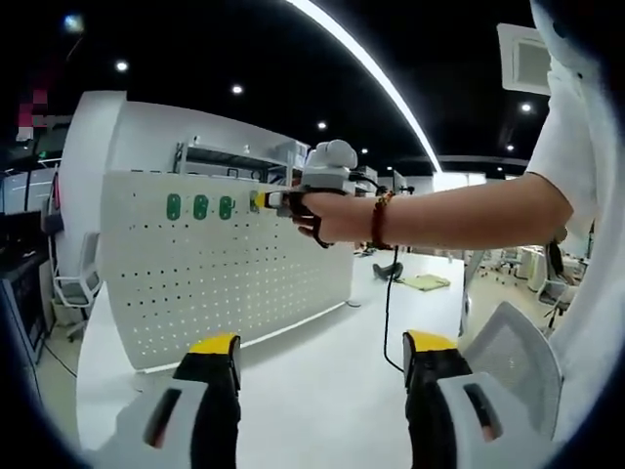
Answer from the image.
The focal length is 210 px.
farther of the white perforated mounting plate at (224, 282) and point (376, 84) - Point (376, 84).
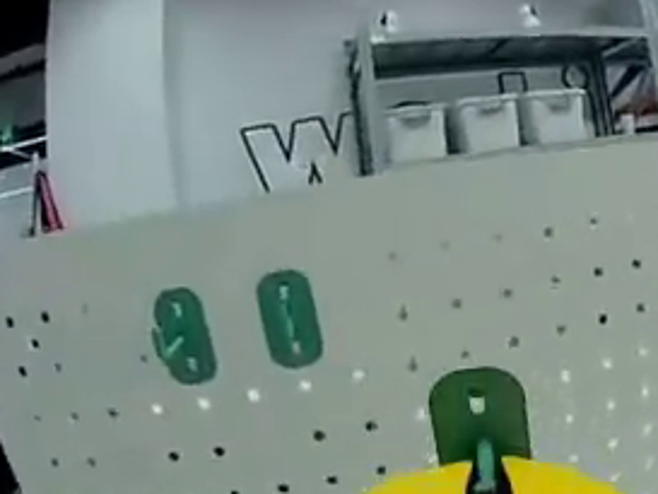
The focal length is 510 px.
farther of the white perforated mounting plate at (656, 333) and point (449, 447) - The white perforated mounting plate at (656, 333).
